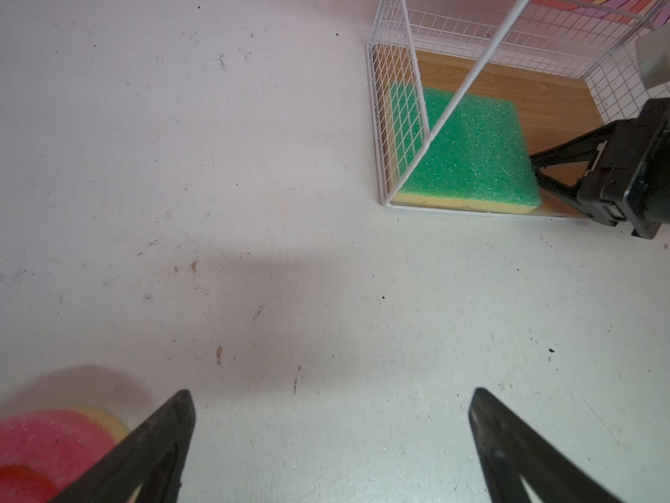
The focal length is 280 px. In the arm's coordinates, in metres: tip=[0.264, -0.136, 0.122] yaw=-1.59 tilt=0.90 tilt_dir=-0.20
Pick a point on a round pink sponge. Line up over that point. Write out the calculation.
Round pink sponge: at (14, 448)
Spot straight below the gripper: (295, 392)
Error right in the image ~ -0.134 m
Error up in the image ~ -0.020 m
Image right, in the arm's axes = (cos(yaw), sin(yaw)) = (cos(-1.59), sin(-1.59)) = (-0.019, -1.000)
Image up, in the arm's axes = (-sin(yaw), cos(yaw)) = (1.000, -0.019)
Move = error right * image right + error up * image up = -0.134 * (-0.019, -1.000) + (-0.020) * (1.000, -0.019) = (-0.017, 0.134) m
Goal = tip + move = (0.264, -0.136) + (-0.017, 0.134) = (0.247, -0.002) m
Length of the move = sqrt((-0.017)**2 + 0.134**2) = 0.135 m
Lined up already (within 0.02 m)? 0.135 >= 0.02, so no
